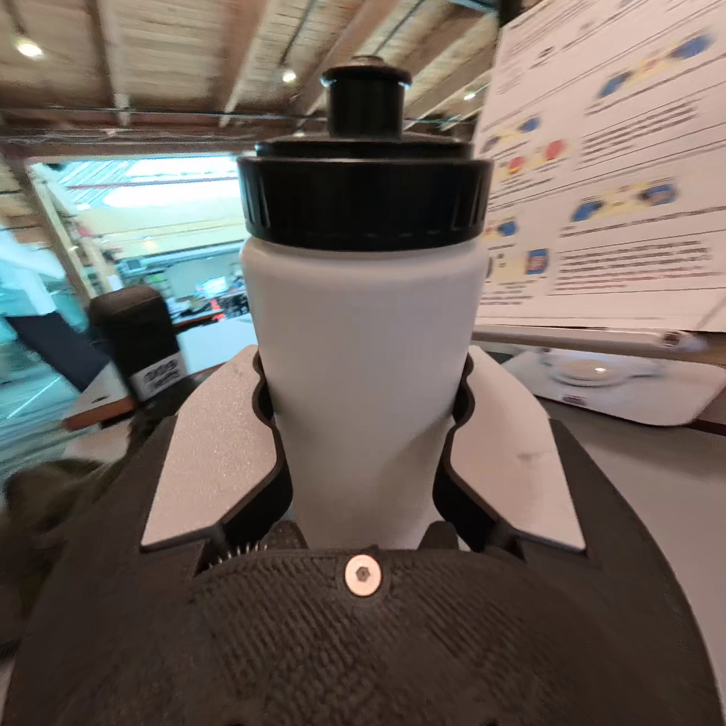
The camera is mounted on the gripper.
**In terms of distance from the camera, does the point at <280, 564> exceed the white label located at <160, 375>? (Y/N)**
N.

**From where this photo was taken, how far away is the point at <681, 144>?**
I'd estimate 25.4 centimeters.

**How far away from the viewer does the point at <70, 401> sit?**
Its depth is about 381.1 centimeters.

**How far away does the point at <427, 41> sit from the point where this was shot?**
Around 411.4 centimeters.

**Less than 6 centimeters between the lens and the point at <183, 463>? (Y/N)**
N.

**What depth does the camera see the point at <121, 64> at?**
About 296.1 centimeters from the camera.

